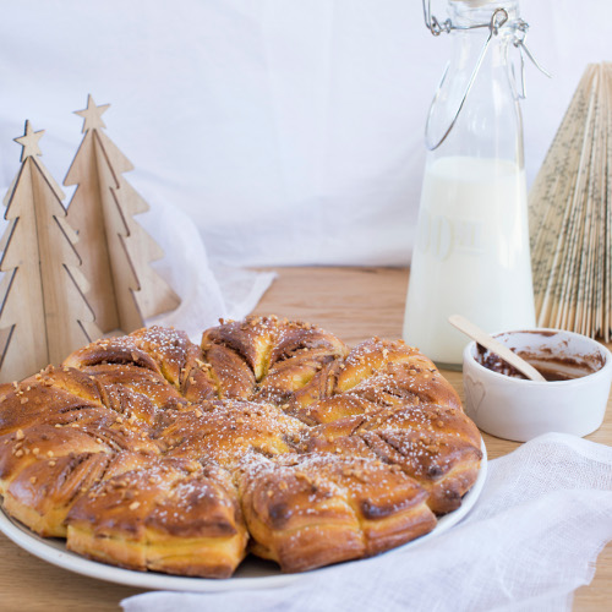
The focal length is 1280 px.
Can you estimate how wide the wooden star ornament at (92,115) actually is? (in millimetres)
About 28 millimeters.
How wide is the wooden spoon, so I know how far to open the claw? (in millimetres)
About 8 millimeters.
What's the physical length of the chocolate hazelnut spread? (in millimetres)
About 86 millimeters.
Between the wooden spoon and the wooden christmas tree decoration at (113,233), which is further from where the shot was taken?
The wooden christmas tree decoration.
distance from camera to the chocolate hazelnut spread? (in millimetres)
About 877 millimeters.
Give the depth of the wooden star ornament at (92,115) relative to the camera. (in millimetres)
About 966 millimeters.
